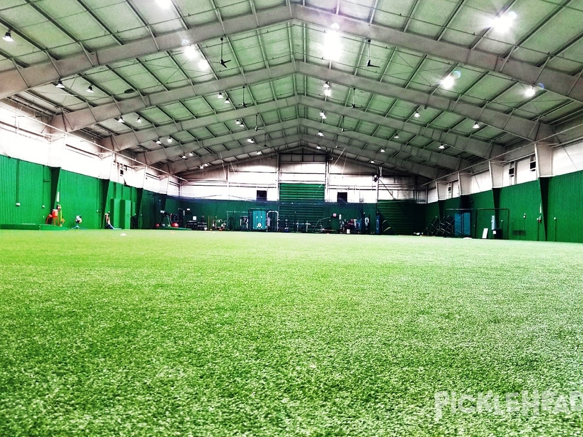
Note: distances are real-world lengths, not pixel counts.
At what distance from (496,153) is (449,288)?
21.1 m

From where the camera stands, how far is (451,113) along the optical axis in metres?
17.2

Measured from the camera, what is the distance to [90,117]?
17.0 m

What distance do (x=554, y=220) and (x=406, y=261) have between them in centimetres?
1597

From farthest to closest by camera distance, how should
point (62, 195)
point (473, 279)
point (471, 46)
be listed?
point (62, 195) → point (471, 46) → point (473, 279)

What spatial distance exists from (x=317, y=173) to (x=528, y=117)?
17851 mm

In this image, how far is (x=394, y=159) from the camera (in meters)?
27.7

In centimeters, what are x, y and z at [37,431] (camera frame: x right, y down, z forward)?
(-45, 38, 63)

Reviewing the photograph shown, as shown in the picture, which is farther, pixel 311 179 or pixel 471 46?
pixel 311 179

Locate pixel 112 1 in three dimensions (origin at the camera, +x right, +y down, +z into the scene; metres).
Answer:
(-5.24, -6.37, 10.48)

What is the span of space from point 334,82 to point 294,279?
48.9 feet

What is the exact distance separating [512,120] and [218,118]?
15.3 meters

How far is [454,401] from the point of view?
76 cm

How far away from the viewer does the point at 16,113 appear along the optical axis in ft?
51.4

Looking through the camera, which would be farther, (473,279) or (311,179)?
(311,179)

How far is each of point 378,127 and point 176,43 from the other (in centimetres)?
1371

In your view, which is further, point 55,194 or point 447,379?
point 55,194

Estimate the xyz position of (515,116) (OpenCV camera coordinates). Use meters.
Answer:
(10.15, -4.64, 15.56)

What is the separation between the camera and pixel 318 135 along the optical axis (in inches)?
1069

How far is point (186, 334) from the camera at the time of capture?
1207mm

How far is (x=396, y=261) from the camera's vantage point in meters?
4.05

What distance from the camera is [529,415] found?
0.71 meters

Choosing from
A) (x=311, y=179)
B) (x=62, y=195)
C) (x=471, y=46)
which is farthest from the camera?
(x=311, y=179)
